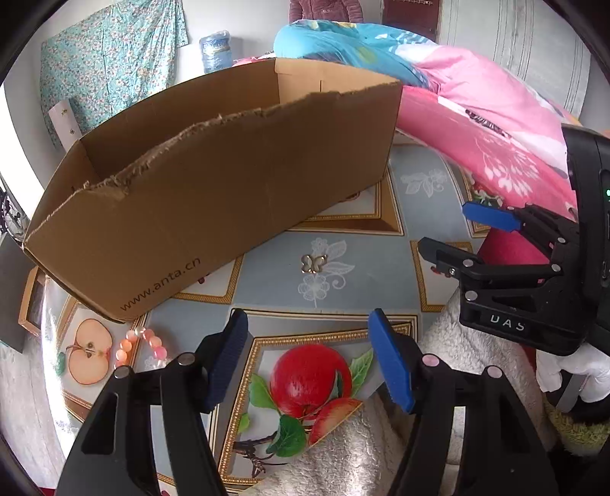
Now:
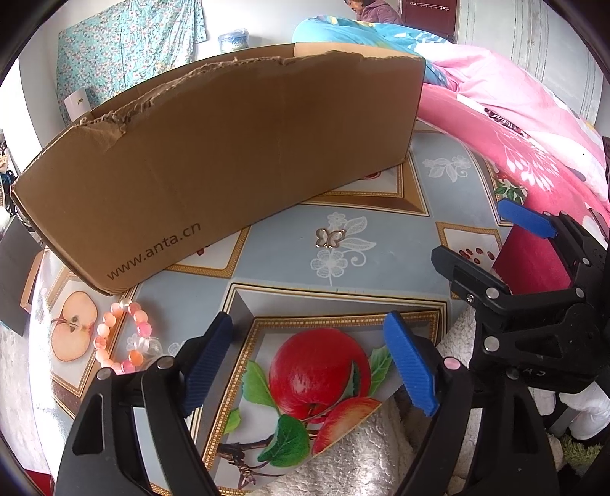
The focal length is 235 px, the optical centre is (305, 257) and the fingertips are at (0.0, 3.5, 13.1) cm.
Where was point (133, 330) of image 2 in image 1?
[149, 353]
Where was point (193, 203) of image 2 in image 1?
[192, 243]
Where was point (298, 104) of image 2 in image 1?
[280, 149]
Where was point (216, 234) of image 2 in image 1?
[214, 264]
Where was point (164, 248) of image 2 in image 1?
[170, 281]
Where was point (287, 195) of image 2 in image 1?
[274, 225]
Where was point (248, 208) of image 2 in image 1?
[240, 241]
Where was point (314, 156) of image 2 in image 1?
[297, 190]
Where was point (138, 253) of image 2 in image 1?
[147, 287]
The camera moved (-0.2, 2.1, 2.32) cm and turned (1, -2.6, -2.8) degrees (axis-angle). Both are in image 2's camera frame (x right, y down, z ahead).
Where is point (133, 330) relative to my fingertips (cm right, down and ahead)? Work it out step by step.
Same point in image 1: (149, 353)
Lens distortion: large, but it mostly cancels out here
With the camera's turn undone = (149, 353) rotated by (-1, 2.6, 2.8) degrees = (158, 348)
Disparity in x = 158 - 133 = 25 px
Pixels from centre = 158 - 305 = -147 px
Depth = (focal length * move right - pixels from centre * move ahead) / disparity = (235 * (-0.2) - (-147) * 2.32) / 25 = (-47 - (-341.04)) / 25 = 294.04 / 25 = 11.8 cm
Right of the camera ~ -11.3 cm
Down from the camera ~ 4.8 cm
Offset = (right, down, depth) - fingertips = (-11.3, 4.8, 11.8) - (0.0, 3.5, 13.1) = (-11.3, 1.3, -1.3) cm
If I closed now, would that point be between the fingertips? no
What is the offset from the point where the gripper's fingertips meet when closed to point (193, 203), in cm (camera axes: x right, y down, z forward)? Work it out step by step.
Same point in image 1: (192, 243)
Lens distortion: too large to triangulate
Depth by eye ~ 12.3 cm
Right of the camera ~ -6.5 cm
Down from the camera ~ -3.1 cm
Offset = (right, down, depth) - fingertips = (-6.5, -3.1, 12.3) - (0.0, 3.5, 13.1) = (-6.5, -6.6, -0.8) cm
If I closed now, would that point be between the fingertips? no
